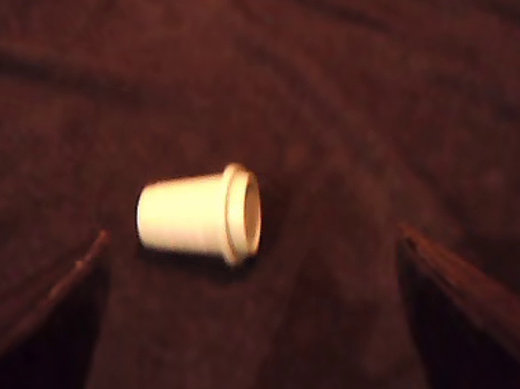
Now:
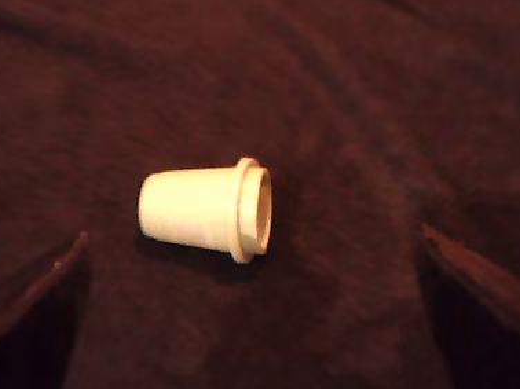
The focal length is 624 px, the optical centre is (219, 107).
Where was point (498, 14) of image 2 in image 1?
[471, 30]
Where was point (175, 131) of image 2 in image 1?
[170, 151]
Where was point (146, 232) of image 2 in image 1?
[144, 243]
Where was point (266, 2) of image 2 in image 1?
[252, 31]
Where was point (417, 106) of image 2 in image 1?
[396, 116]
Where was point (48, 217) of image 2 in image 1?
[54, 234]
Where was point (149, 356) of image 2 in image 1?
[150, 353]
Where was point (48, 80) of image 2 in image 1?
[51, 112]
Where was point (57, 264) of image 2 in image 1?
on the gripper
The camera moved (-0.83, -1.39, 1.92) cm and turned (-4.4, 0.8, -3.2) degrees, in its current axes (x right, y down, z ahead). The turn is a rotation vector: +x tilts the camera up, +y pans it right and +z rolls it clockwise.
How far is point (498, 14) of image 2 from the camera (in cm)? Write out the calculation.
Match in image 1: (471, 30)
Lens distortion: small
Without the rotation = (471, 30) rotated by (4.4, -0.8, 3.2) degrees = (469, -4)
Parallax in x = 469 - 498 = -29 px
Pixels from centre = 469 - 219 = 250 px
Depth = (focal length * move right - pixels from centre * move ahead) / parallax = (624 * (-0.83) - 250 * 1.92) / (-29) = (-517.92 - 480) / (-29) = -997.92 / (-29) = 34.4 cm
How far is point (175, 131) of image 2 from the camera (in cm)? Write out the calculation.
Match in image 1: (170, 151)
Lens distortion: small
Without the rotation = (170, 151) rotated by (4.4, -0.8, 3.2) degrees = (160, 100)
Parallax in y = 100 - 131 = -31 px
Pixels from centre = 100 - 107 = -7 px
Depth = (focal length * move down - pixels from centre * move ahead) / parallax = (624 * (-1.39) - (-7) * 1.92) / (-31) = (-867.36 - (-13.44)) / (-31) = -853.92 / (-31) = 27.5 cm
